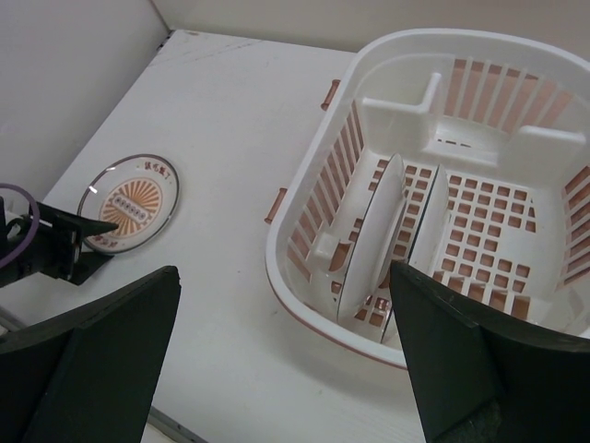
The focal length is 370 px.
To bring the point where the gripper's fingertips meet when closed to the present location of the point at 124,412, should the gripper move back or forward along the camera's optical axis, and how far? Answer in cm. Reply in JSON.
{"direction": "back", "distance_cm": 4.8}

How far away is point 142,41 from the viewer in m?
0.866

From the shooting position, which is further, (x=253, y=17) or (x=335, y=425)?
(x=253, y=17)

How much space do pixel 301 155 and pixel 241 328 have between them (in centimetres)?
29.8

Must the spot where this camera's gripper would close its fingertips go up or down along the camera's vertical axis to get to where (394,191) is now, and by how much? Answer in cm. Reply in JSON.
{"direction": "up", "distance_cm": 5.1}

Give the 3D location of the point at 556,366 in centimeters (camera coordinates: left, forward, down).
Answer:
(-3.8, 5.3, 2.1)

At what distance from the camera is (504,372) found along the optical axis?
0.066 meters

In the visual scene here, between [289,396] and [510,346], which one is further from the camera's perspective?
[289,396]

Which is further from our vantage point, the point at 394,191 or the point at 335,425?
the point at 335,425

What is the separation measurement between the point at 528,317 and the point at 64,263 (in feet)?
1.986

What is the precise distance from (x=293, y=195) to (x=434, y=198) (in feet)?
0.486

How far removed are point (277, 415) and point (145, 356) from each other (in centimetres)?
39.4

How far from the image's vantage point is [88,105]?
31.27 inches

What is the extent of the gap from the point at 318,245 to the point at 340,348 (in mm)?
137

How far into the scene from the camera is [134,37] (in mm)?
842

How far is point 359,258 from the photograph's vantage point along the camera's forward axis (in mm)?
325

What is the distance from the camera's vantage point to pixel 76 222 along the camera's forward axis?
52.1 cm

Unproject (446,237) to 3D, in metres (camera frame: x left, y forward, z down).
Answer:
(-0.204, 0.495, 0.018)

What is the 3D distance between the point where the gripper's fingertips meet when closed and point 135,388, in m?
0.067

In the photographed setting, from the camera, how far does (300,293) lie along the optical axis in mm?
429

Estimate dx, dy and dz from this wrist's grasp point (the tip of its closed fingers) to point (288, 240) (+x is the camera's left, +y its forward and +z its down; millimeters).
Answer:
(4, 253, -1)

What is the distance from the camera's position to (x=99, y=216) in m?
0.652

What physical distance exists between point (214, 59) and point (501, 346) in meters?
0.841

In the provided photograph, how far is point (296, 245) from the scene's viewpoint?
42.5cm

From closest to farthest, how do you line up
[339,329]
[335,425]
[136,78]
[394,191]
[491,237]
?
[339,329]
[394,191]
[335,425]
[491,237]
[136,78]

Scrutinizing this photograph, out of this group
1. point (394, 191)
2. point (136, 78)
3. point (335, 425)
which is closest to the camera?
point (394, 191)

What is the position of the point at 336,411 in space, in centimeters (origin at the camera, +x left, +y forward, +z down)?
(-4.8, 44.2, 22.8)
